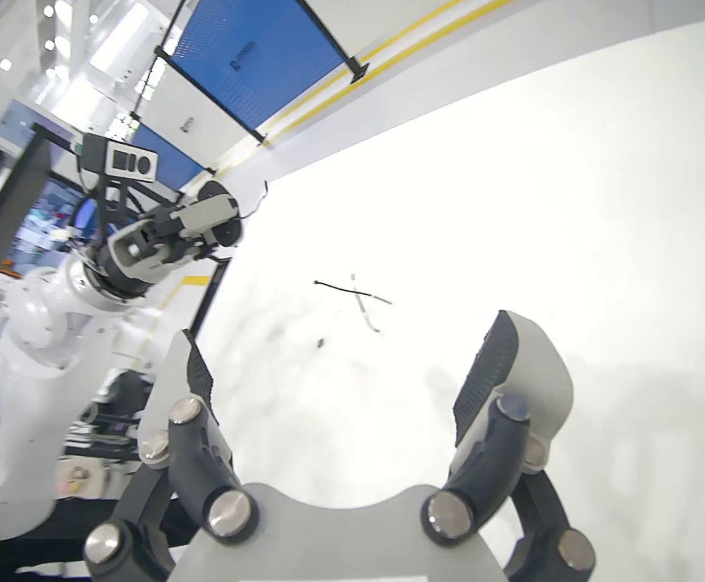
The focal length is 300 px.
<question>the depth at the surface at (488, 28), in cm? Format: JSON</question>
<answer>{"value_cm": 110}</answer>
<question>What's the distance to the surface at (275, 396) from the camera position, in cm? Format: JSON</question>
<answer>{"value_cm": 39}</answer>
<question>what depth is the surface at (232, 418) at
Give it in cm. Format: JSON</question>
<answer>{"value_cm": 42}</answer>
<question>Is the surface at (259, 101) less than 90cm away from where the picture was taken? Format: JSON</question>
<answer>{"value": false}</answer>
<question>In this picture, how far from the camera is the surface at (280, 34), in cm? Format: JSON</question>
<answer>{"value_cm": 120}</answer>
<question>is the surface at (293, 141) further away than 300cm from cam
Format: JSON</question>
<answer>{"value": false}</answer>
